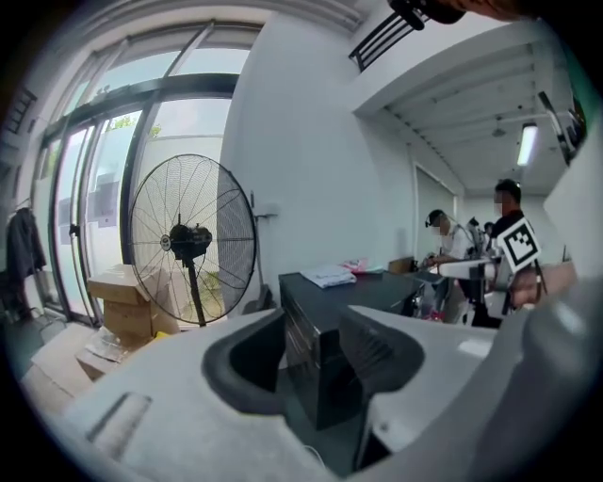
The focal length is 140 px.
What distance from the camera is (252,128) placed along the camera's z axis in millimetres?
839

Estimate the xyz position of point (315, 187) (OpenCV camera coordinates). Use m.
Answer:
(0.068, -0.395, 1.071)

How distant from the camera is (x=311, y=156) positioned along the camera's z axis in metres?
1.034

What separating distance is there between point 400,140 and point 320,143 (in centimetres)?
138.1

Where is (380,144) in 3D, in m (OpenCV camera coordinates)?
(0.837, -1.069, 1.338)

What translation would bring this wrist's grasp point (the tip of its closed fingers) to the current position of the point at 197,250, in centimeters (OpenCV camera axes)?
(-53.2, 0.8, 47.4)

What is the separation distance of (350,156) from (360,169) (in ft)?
0.531

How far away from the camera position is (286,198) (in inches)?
39.10

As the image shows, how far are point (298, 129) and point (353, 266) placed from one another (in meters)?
1.098

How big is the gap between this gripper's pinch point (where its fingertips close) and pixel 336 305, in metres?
0.390

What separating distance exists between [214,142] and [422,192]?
3.027 metres

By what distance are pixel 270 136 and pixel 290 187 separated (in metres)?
0.423

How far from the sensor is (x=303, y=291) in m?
0.565

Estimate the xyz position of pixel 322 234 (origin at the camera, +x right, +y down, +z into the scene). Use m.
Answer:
(0.131, -0.027, 1.134)

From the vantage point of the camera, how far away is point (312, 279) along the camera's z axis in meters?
0.663

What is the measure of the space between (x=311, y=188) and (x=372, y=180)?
71.6 cm

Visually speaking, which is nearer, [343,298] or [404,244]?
[343,298]

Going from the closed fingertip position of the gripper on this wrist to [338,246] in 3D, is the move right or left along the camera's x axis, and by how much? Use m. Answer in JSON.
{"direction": "right", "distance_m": 0.270}

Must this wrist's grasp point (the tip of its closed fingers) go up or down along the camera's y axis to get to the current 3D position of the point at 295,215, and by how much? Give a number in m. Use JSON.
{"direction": "up", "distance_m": 0.224}

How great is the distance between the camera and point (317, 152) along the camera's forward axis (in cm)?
105.1

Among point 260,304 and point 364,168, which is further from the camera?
point 364,168

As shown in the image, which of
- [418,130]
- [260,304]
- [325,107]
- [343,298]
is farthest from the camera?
[418,130]

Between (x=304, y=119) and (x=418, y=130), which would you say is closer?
(x=304, y=119)

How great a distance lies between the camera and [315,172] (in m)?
1.061

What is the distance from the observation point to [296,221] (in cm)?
103.8

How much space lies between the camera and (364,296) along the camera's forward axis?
0.496 metres

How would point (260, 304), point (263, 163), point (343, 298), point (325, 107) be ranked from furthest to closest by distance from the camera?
point (325, 107) > point (263, 163) > point (260, 304) > point (343, 298)
